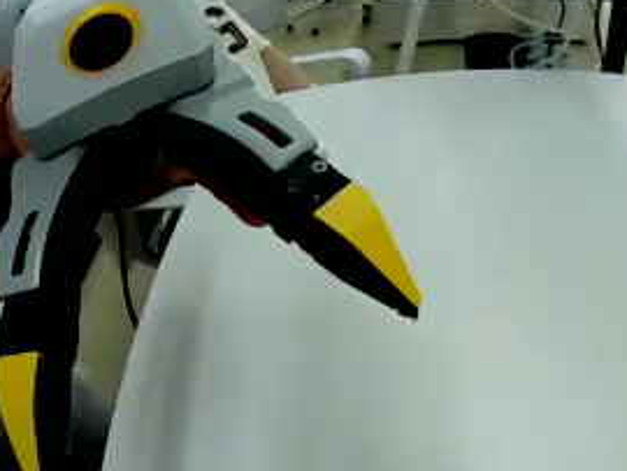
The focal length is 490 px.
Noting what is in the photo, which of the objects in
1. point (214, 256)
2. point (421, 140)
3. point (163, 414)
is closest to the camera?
point (163, 414)

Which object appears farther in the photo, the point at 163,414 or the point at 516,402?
the point at 163,414

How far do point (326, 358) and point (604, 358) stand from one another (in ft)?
0.538

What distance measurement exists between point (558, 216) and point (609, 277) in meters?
0.066

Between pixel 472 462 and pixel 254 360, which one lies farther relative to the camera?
pixel 254 360

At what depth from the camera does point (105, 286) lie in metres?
1.557

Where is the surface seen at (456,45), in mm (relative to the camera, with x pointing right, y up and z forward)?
(665, 1054, 2447)

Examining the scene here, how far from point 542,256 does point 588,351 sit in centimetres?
8.1

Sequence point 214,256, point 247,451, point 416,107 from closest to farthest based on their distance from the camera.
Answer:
point 247,451 < point 214,256 < point 416,107

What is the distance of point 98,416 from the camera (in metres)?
0.397

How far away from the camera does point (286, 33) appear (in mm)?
3140

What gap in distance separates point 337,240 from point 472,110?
357mm

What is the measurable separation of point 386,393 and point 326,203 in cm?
13.6

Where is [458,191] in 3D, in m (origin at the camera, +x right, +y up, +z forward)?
(0.109, 0.037, 0.373)

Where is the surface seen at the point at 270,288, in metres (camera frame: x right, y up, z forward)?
(-0.030, -0.036, 0.343)

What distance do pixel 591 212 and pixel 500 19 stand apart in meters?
2.466

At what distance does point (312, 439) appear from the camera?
249mm

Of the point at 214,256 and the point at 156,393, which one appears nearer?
the point at 156,393

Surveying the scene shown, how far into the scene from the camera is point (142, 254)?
40.11 inches

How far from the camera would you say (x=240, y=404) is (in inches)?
10.99

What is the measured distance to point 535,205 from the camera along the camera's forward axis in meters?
0.343

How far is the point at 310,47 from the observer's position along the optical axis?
2804mm

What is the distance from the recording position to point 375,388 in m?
0.262
